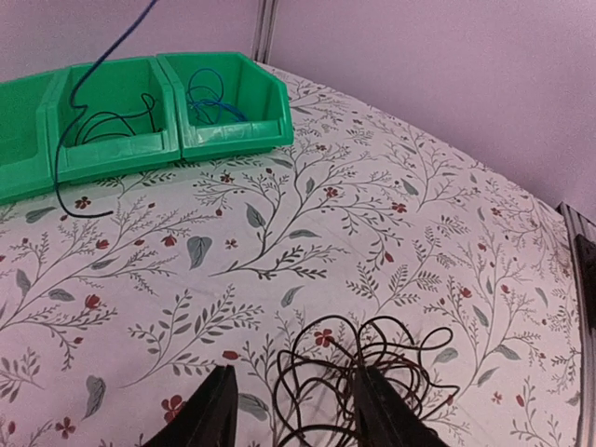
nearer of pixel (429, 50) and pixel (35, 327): pixel (35, 327)
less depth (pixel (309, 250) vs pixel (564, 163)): pixel (309, 250)
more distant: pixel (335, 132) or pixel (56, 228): pixel (335, 132)
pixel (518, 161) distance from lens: 48.1 cm
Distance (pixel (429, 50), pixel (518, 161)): 26.0 cm
